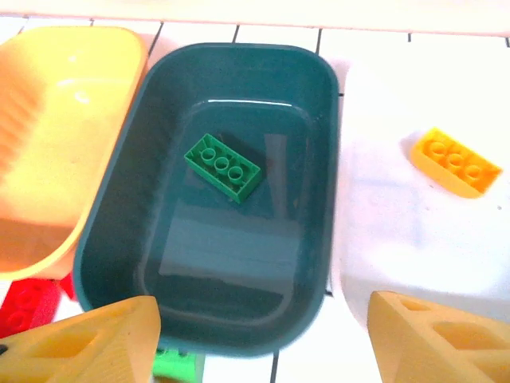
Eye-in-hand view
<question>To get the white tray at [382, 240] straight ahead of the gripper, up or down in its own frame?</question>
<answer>Down</answer>
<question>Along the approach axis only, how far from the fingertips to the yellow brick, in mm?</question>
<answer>Roughly 175 millimeters</answer>
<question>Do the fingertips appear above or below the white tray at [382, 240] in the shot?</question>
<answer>Below</answer>
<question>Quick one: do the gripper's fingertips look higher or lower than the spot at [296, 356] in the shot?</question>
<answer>Higher</answer>
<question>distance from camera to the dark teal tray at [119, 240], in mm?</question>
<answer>Roughly 244 millimeters</answer>
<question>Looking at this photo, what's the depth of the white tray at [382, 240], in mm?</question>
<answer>Roughly 255 millimeters</answer>
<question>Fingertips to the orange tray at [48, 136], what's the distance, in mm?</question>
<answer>Roughly 344 millimeters</answer>
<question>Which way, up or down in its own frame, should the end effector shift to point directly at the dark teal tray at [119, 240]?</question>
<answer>Down</answer>
